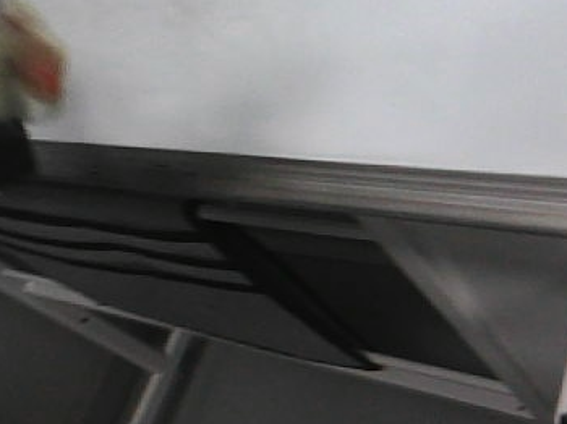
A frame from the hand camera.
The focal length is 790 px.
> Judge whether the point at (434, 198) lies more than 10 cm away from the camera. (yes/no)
Yes
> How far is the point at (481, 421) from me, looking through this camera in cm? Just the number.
114.1
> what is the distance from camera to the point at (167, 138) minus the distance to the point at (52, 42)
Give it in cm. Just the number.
11.3
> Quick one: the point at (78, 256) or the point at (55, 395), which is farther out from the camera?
point at (55, 395)
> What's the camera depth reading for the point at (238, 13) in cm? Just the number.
30.7
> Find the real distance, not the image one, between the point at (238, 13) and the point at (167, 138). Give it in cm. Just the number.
7.5
